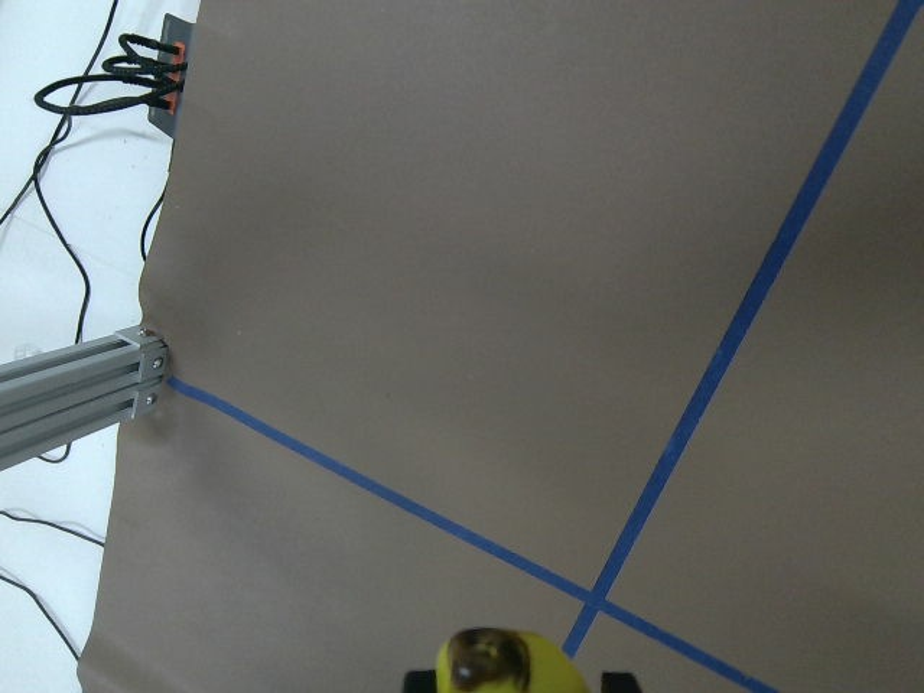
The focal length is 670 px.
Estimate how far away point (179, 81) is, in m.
0.534
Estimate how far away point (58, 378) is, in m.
0.436
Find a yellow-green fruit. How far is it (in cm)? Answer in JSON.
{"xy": [485, 660], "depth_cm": 14.3}
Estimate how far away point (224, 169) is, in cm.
46.8
